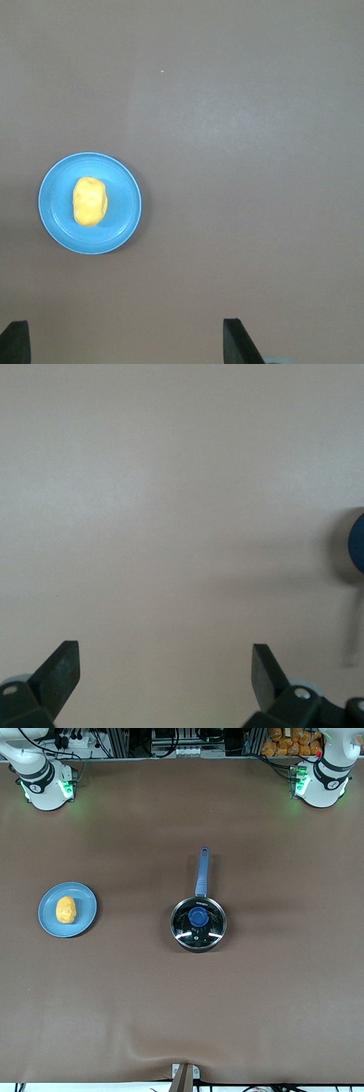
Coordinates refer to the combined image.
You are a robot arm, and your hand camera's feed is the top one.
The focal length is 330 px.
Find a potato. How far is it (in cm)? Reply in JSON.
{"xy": [90, 201], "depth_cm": 59.3}
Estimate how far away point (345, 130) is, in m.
0.614
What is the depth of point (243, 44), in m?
0.596
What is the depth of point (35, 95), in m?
0.622
